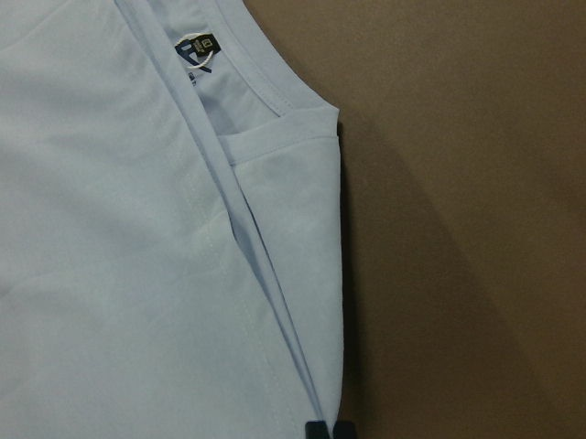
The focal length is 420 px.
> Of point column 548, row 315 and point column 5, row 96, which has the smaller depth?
Point column 548, row 315.
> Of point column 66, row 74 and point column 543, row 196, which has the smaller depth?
Point column 543, row 196.
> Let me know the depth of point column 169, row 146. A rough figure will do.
About 25 centimeters.
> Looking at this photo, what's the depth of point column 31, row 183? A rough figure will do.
About 28 centimeters.
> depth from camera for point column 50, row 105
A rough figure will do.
About 29 centimeters.
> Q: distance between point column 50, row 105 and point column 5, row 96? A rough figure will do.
About 4 centimeters.
